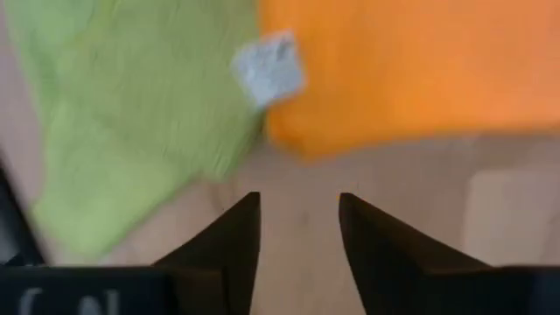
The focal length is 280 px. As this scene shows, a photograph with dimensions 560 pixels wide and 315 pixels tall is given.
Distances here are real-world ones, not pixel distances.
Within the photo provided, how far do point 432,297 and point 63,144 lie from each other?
0.22 meters

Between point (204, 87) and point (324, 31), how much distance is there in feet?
0.20

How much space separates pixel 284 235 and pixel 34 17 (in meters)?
0.19

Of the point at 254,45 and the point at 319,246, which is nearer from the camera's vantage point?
the point at 254,45

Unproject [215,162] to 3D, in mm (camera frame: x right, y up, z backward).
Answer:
(-31, -2, -142)

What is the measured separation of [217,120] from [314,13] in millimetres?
63

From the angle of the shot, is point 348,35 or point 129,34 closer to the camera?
point 348,35

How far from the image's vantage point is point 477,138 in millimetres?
152

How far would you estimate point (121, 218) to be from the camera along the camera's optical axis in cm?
19.5

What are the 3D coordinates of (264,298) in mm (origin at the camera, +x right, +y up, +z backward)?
(-11, -106, -217)

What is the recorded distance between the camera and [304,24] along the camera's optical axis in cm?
11.7

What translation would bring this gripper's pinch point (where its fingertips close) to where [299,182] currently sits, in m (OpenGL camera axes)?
(0.002, 0.004, -0.069)

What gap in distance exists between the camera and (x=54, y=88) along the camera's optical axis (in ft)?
0.55

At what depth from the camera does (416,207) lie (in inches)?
6.74

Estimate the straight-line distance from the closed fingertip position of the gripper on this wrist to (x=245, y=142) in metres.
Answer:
0.05

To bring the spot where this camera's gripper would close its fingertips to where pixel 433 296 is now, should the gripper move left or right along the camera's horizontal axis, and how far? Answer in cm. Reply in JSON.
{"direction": "right", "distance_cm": 1.9}

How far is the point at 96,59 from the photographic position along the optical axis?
0.15 metres

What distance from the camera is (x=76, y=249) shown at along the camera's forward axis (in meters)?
0.21

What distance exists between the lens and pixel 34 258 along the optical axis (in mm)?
245

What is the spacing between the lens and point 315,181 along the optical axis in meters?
0.18

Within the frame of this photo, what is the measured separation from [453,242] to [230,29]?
17.7 centimetres

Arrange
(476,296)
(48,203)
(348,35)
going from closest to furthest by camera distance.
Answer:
(476,296), (348,35), (48,203)

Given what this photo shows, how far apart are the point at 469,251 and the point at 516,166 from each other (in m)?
0.06

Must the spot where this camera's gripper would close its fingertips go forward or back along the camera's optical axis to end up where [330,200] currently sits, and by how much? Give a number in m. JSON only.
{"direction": "forward", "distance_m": 0.070}

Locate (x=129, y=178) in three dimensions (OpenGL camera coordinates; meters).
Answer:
(-0.096, -0.013, -0.183)

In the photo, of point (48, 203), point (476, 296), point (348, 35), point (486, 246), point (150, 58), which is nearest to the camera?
point (476, 296)

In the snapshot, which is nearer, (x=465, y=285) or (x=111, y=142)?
(x=465, y=285)
